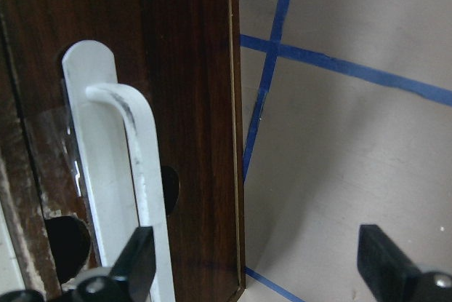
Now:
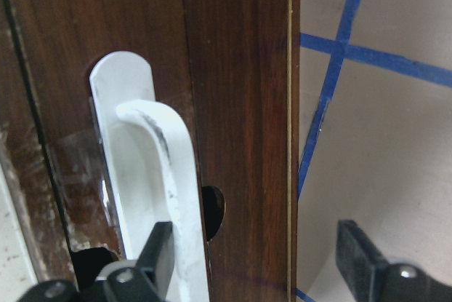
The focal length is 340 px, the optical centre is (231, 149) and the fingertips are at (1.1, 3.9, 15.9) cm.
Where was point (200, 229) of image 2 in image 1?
[161, 194]
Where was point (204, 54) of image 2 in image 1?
[158, 47]
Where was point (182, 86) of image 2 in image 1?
[140, 75]
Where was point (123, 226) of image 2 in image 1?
[90, 196]
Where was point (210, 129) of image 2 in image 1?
[165, 114]
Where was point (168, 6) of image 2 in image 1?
[127, 3]
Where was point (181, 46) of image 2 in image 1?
[139, 40]
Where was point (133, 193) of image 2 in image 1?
[99, 166]
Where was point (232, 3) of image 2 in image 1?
[181, 5]
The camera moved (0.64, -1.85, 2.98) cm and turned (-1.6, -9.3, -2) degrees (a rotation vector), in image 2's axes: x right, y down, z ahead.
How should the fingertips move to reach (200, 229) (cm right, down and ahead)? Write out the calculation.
Match in image 1: (161, 194)
Lens distortion: small
Corrected for the turn = (161, 194) rotated by (1.6, 9.3, 2) degrees = (216, 182)
Parallax in y = 182 - 229 = -47 px
Pixels from centre = 182 - 149 = 33 px
Depth = (focal length * move down - pixels from centre * move ahead) / parallax = (340 * (-1.85) - 33 * 2.98) / (-47) = (-629 - 98.34) / (-47) = -727.34 / (-47) = 15.5 cm
Right of the camera = (x - centre x) * depth / focal length = (200 - 231) * 15.5 / 340 = -1.4 cm
Down from the camera = (y - centre y) * depth / focal length = (229 - 149) * 15.5 / 340 = 3.6 cm
From the fingertips = (right, down, depth) - fingertips = (-1.4, 3.6, 15.5) - (1.1, 3.9, 15.9) = (-2.5, -0.3, -0.4) cm
Would the fingertips close on that exact spot? maybe
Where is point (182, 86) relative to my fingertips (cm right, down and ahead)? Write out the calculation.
Match in image 1: (140, 75)
Lens distortion: small
Corrected for the turn = (140, 75) rotated by (1.6, 9.3, 2) degrees = (199, 65)
Parallax in y = 65 - 86 = -21 px
Pixels from centre = 65 - 149 = -84 px
Depth = (focal length * move down - pixels from centre * move ahead) / parallax = (340 * (-1.85) - (-84) * 2.98) / (-21) = (-629 - (-250.32)) / (-21) = -378.68 / (-21) = 18.0 cm
Right of the camera = (x - centre x) * depth / focal length = (182 - 231) * 18.0 / 340 = -2.6 cm
Down from the camera = (y - centre y) * depth / focal length = (86 - 149) * 18.0 / 340 = -3.3 cm
From the fingertips = (right, down, depth) - fingertips = (-2.6, -3.3, 18.0) - (1.1, 3.9, 15.9) = (-3.7, -7.2, 2.1) cm
Would the fingertips close on that exact spot? no
